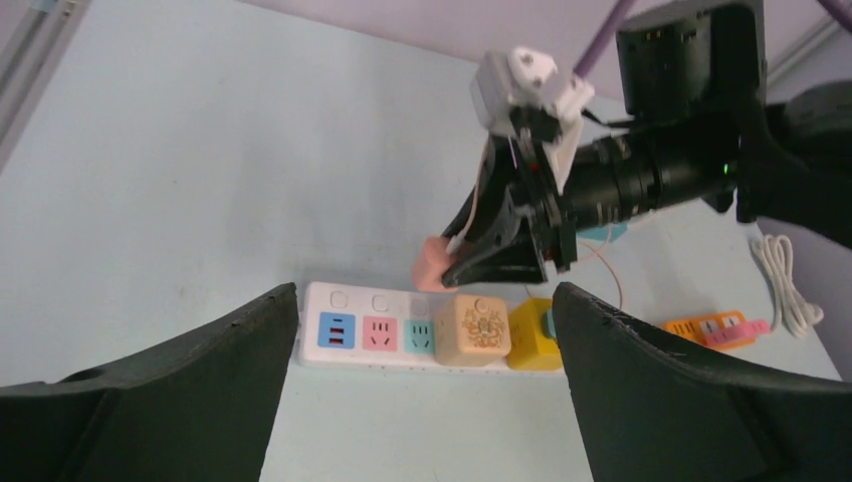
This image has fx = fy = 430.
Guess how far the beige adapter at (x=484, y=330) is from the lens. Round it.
From where the picture was taken, the beige adapter at (x=484, y=330) is about 40 cm away.

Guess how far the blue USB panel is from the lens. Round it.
From where the picture was taken, the blue USB panel is about 41 cm away.

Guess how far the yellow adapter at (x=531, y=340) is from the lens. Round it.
From where the picture was taken, the yellow adapter at (x=531, y=340) is about 42 cm away.

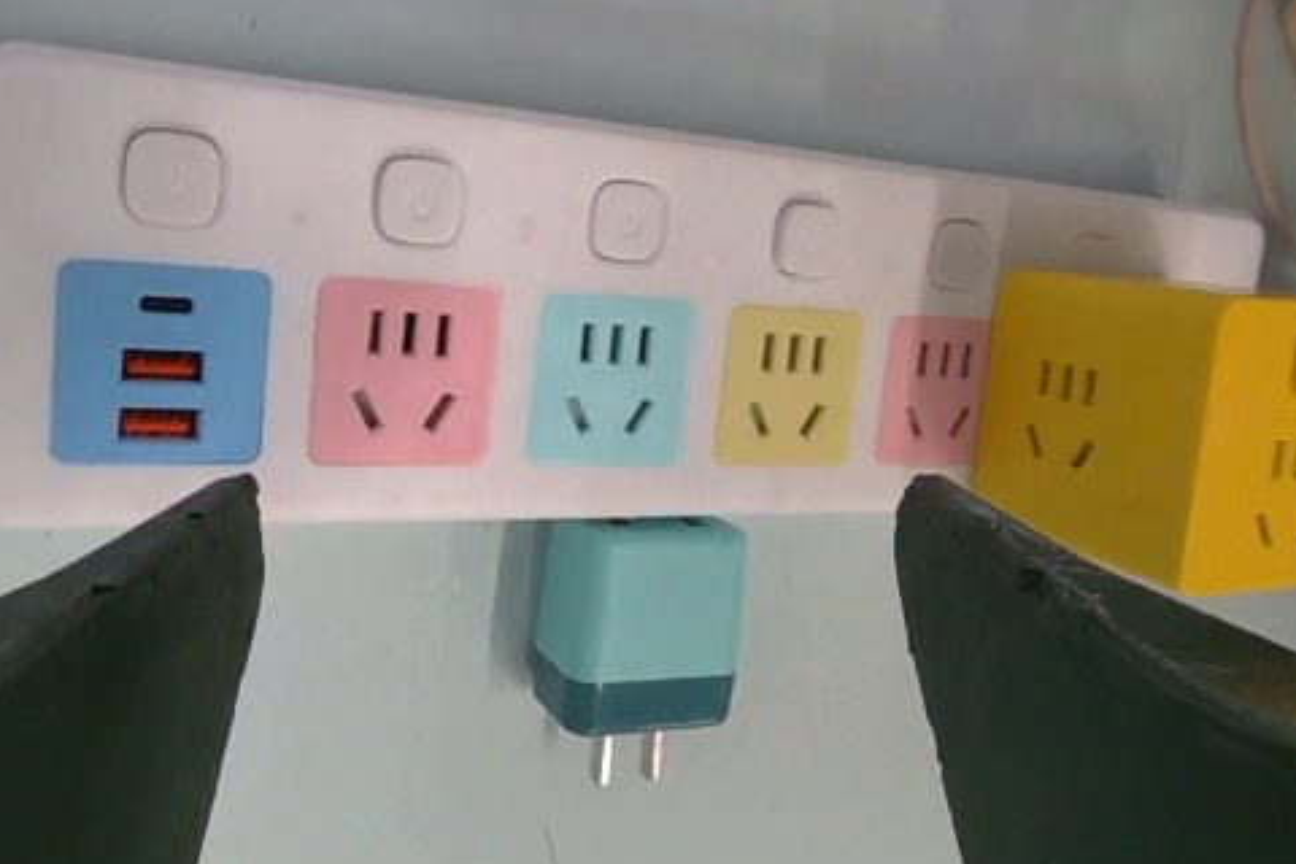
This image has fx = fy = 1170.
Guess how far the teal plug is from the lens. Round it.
From where the picture was taken, the teal plug is about 24 cm away.

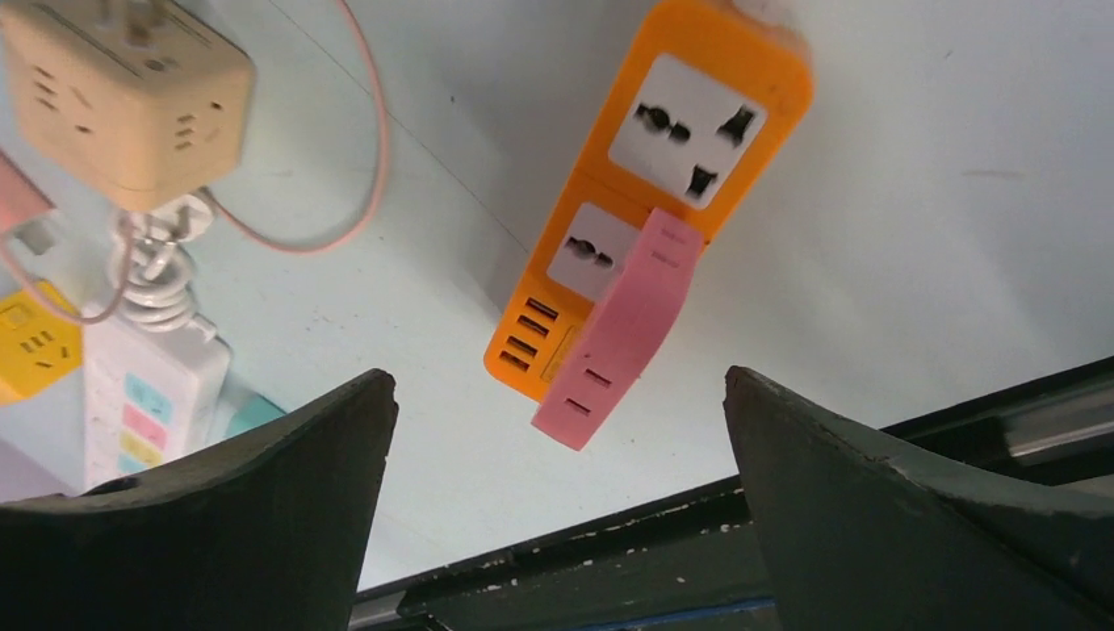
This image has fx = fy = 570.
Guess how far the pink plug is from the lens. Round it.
From where the picture was taken, the pink plug is about 13 cm away.

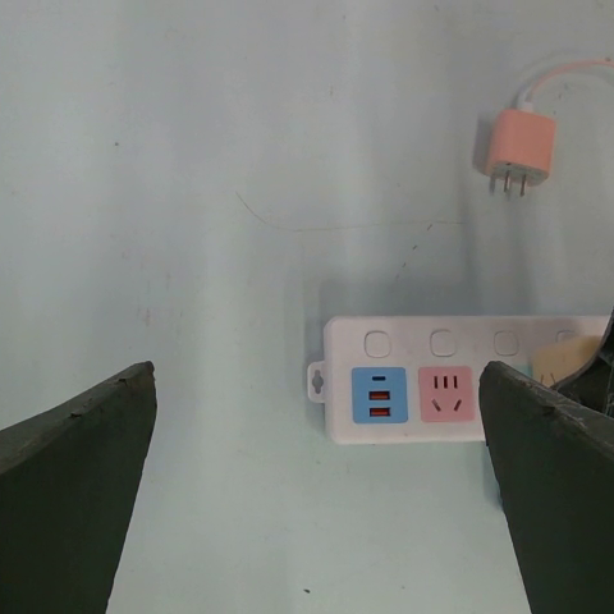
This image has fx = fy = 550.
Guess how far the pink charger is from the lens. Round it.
From where the picture was taken, the pink charger is about 39 cm away.

